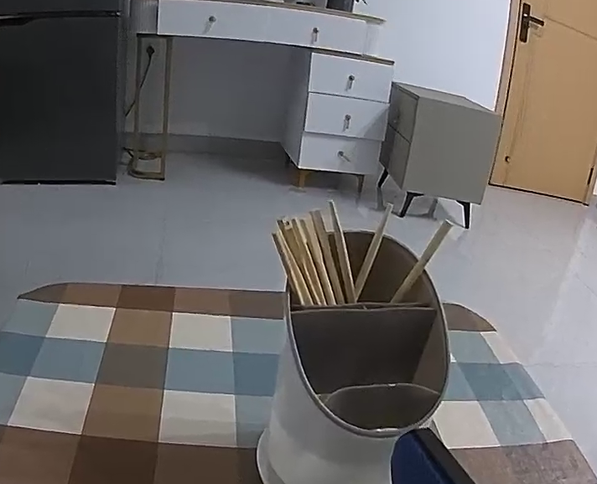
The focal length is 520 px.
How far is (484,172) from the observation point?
6.380 feet

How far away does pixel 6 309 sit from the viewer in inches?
40.68

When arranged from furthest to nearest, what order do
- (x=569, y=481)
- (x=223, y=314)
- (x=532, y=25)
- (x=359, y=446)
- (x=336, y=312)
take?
1. (x=532, y=25)
2. (x=223, y=314)
3. (x=569, y=481)
4. (x=336, y=312)
5. (x=359, y=446)

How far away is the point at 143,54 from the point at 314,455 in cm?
208.2

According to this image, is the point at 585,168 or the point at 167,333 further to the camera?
the point at 585,168

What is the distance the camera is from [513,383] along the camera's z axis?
0.532 m

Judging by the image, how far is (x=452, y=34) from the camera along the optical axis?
7.776 ft

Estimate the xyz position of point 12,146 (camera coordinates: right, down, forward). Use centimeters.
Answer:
(-101.3, -37.3, 165.3)

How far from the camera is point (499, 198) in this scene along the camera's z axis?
2.573 meters

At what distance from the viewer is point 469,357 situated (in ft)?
1.850

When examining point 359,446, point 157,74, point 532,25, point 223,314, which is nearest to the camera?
point 359,446

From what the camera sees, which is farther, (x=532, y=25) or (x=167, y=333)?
(x=532, y=25)

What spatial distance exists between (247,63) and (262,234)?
1.009 m

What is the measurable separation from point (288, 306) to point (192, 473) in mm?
155

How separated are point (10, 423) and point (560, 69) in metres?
3.074

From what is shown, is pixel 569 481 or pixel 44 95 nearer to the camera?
pixel 569 481

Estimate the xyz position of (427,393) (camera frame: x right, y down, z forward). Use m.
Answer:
(0.084, 0.092, 0.310)

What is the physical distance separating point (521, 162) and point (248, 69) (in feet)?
5.314

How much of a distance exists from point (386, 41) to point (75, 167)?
152.5 cm

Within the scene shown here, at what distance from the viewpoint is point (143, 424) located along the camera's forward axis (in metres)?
0.385

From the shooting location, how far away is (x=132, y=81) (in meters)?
2.067

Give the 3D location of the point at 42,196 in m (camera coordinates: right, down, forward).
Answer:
(-0.887, -0.175, 1.654)

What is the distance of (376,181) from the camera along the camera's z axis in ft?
7.558
